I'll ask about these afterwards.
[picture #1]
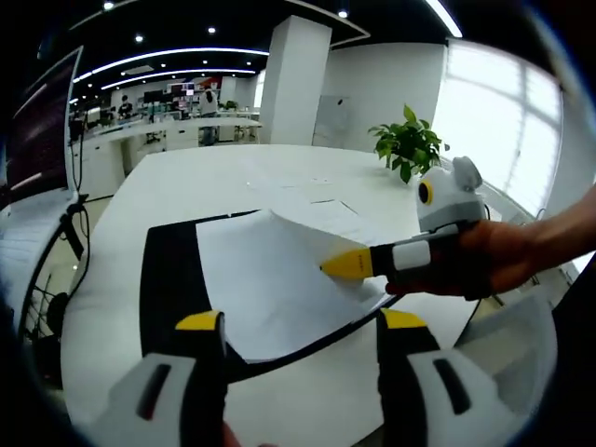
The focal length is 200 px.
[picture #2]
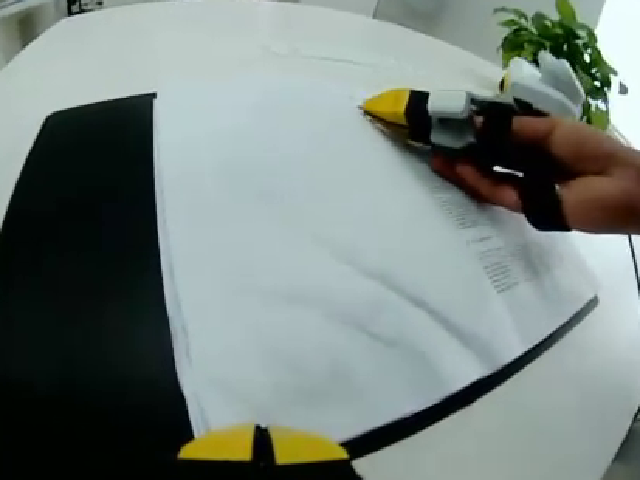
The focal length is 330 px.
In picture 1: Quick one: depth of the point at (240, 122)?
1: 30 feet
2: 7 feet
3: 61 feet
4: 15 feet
2: 7 feet
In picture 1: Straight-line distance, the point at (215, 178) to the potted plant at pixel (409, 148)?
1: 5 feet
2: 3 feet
2: 3 feet
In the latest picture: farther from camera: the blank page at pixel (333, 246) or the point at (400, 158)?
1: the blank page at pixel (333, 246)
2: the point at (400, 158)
2: the point at (400, 158)
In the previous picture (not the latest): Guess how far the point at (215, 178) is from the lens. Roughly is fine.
2 feet.
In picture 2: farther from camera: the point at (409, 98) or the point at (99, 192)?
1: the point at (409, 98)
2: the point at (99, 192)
1: the point at (409, 98)
